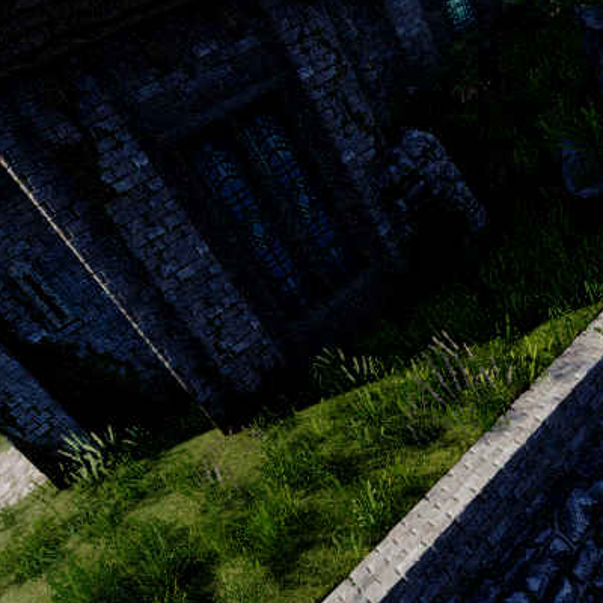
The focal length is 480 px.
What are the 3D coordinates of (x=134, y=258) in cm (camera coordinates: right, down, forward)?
(-238, -62, 751)

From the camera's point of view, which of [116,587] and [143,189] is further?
[143,189]

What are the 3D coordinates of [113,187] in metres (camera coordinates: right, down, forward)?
(-2.58, -1.59, 7.28)

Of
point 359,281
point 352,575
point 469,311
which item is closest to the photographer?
point 352,575

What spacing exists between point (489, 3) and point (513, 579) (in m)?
14.5

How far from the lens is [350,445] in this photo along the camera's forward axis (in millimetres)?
6547

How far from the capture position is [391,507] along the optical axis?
5462mm

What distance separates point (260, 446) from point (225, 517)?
128 cm

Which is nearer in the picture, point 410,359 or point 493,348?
point 493,348

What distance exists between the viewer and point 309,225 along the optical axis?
347 inches

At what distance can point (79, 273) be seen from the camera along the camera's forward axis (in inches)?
402

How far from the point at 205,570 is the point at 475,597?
3219 millimetres

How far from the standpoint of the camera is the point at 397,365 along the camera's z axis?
758 centimetres

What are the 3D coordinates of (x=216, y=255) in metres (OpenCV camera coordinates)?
(-1.33, -0.74, 8.14)

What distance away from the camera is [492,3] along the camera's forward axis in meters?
13.3

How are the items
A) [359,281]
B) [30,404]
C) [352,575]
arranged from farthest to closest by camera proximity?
[30,404]
[359,281]
[352,575]

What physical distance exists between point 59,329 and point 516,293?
8556 mm

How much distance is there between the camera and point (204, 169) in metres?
8.03

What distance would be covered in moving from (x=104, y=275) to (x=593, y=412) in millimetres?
6950

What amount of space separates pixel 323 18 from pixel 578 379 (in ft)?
22.7

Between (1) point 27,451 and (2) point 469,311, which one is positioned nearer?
(2) point 469,311

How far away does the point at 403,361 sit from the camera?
24.9 ft

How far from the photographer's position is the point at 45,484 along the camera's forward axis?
1113cm
